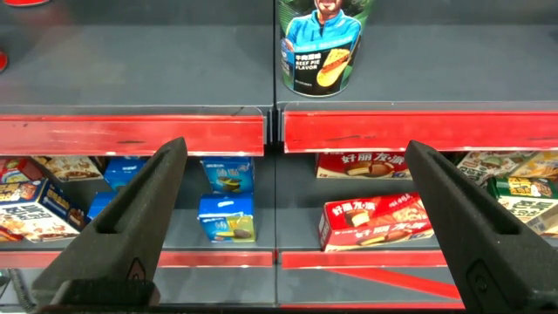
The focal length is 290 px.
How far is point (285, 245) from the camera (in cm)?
53.9
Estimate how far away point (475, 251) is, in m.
0.079
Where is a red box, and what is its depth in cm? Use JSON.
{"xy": [363, 222], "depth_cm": 47.6}
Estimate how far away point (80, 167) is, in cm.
52.8
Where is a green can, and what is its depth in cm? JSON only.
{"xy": [323, 23], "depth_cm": 20.0}
